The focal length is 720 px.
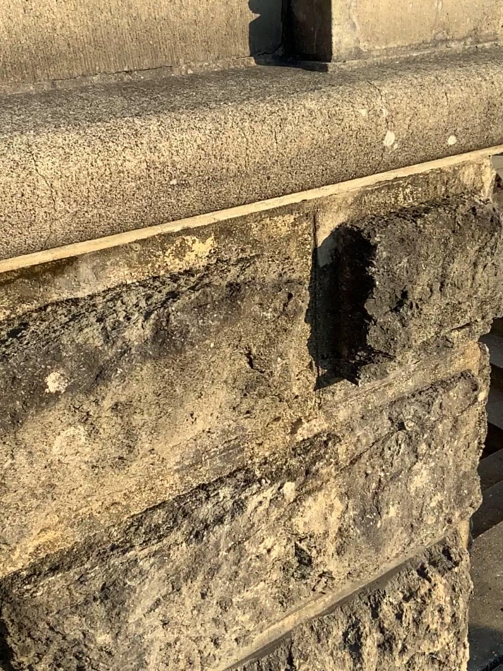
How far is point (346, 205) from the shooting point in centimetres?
127

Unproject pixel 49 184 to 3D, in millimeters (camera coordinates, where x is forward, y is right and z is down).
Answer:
(838, -238, -177)

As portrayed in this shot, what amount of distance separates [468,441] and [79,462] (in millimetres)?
983

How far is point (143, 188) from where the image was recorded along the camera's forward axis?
0.91 m

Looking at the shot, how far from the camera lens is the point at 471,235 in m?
1.36

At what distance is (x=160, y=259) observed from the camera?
1.10 m

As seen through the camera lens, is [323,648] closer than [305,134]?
No

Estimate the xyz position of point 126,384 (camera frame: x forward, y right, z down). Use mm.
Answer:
(970, -168, 66)

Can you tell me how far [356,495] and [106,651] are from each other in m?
0.55

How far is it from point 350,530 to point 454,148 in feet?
2.48

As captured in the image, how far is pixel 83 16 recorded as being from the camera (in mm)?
1032

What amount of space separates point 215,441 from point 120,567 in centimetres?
26

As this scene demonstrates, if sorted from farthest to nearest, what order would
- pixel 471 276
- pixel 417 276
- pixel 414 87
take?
pixel 471 276, pixel 417 276, pixel 414 87

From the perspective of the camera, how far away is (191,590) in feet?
4.08

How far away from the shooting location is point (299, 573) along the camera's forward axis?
4.65 feet

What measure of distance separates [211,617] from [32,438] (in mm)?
562

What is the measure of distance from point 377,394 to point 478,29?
2.38 feet

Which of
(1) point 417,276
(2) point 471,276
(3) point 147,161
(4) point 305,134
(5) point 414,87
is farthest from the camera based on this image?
(2) point 471,276

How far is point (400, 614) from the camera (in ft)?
5.52

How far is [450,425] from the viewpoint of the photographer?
5.31 feet

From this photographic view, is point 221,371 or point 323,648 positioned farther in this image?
point 323,648

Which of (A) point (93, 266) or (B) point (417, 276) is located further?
(B) point (417, 276)

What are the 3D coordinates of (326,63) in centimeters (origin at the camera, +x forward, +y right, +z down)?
(118, 13, -46)
